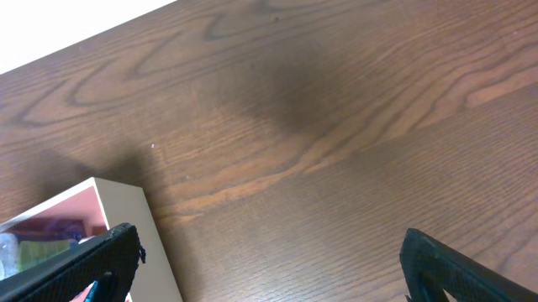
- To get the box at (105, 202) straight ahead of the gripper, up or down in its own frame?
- down
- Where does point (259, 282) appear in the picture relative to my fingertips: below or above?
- below
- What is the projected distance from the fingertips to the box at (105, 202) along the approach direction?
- about 16.0 cm
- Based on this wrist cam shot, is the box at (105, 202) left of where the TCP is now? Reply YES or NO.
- YES
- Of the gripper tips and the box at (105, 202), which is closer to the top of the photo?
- the box at (105, 202)
